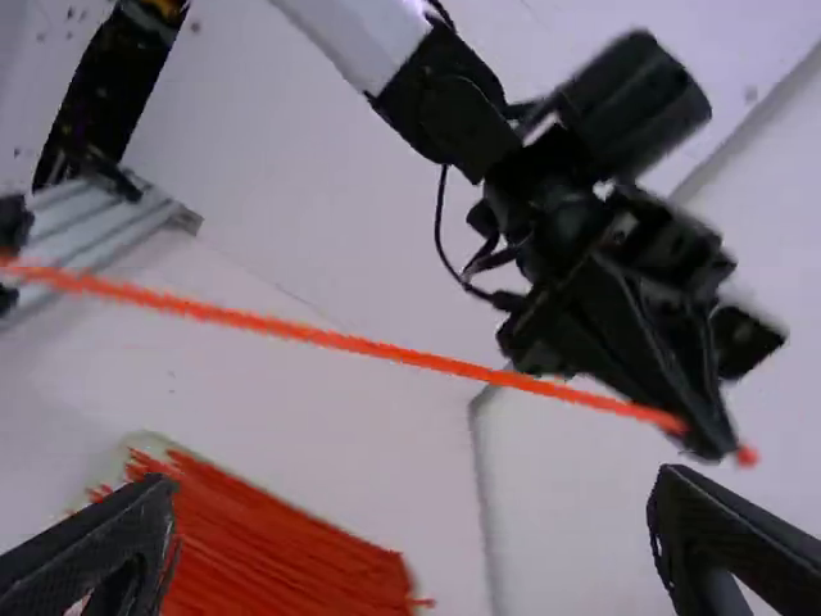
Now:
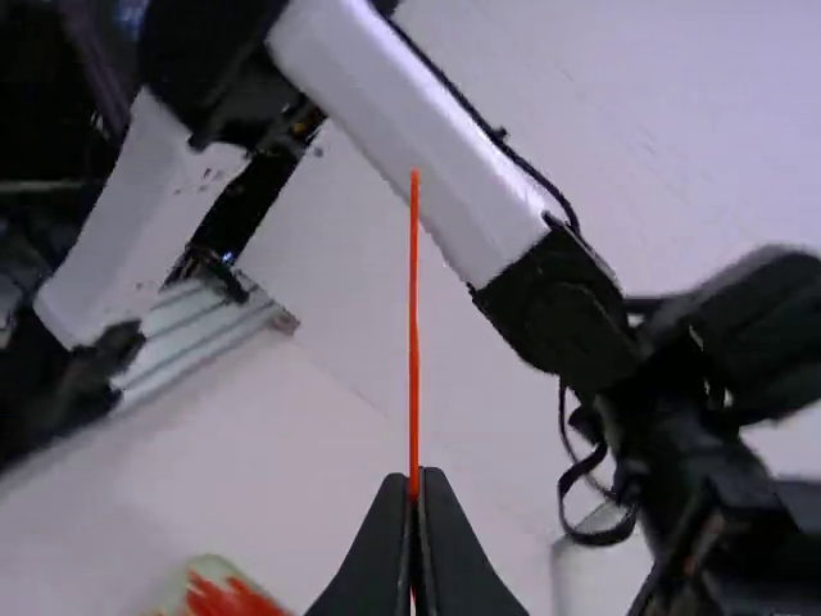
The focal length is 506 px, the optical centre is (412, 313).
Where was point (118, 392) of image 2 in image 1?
[14, 290]
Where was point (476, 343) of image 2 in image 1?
[383, 223]
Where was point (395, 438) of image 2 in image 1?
[315, 323]
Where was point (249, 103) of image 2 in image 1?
moved
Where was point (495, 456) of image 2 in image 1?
[411, 330]
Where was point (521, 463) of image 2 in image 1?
[435, 334]
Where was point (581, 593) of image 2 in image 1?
[495, 436]
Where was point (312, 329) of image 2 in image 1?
[216, 224]
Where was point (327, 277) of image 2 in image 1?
[225, 168]
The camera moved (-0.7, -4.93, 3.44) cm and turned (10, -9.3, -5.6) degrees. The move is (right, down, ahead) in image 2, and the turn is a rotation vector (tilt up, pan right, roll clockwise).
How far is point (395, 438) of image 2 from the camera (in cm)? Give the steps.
Same point in image 1: (315, 323)
Lens distortion: small
Corrected for the turn = (315, 323) rotated by (-10, 9.3, 5.6) degrees = (393, 406)
Shift in y = 406 − 438 = -32 px
Pixels from centre = 406 − 313 = 93 px
Depth = (focal length × move down − pixels from centre × move ahead) ÷ shift = (506 × (-4.93) − 93 × 3.44) ÷ (-32) = (-2494.58 − 319.92) ÷ (-32) = -2814.5 ÷ (-32) = 88.0 cm
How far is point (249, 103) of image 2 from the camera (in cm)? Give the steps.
Same point in image 1: it moved, so can't triangulate
Depth ≈ 29.3 cm
